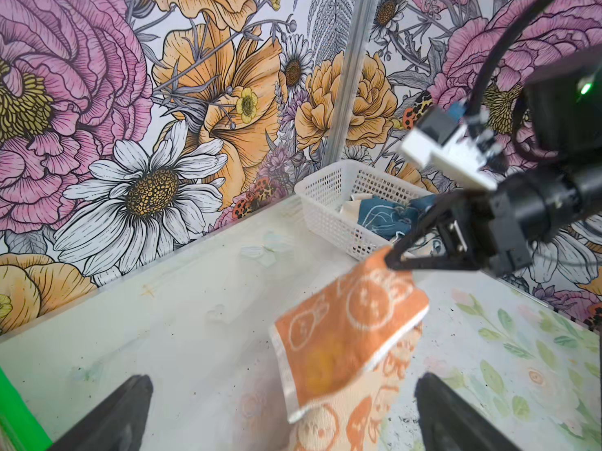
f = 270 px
[request] Estimate the left/right move needed to align the gripper with the orange towel @ x=342, y=338. In m, please.
[reply] Estimate: 0.059 metres to the right.
[request] In the direction the gripper is pointing, how far off is the orange towel @ x=342, y=338 in m?
[reply] 0.133 metres.
